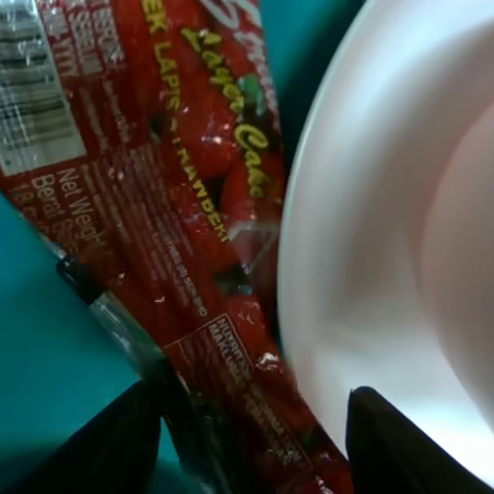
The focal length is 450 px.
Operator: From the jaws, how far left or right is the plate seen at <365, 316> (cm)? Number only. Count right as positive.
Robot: +2.9
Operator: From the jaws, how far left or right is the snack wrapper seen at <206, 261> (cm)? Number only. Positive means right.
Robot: -0.9
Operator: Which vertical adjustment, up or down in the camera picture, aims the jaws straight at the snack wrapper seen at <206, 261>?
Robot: up
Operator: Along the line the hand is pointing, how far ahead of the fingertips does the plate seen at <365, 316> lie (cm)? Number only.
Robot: 2.3
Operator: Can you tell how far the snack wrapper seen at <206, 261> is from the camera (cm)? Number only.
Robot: 9.1
